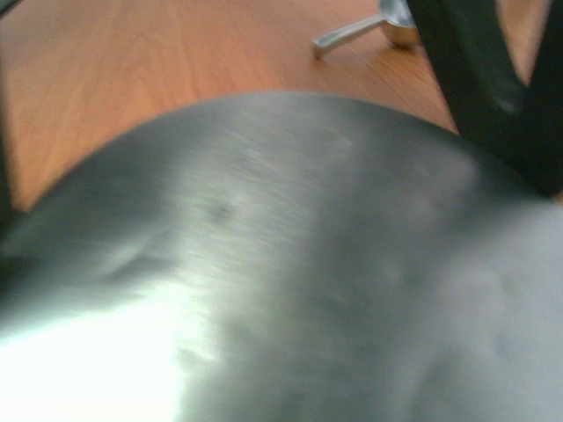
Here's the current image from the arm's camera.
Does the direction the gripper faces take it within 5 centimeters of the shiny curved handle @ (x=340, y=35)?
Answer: no
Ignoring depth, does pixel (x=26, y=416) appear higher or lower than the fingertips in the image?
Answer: lower
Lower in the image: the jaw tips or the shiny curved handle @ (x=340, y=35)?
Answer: the jaw tips
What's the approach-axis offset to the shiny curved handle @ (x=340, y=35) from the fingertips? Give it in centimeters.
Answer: 22.5
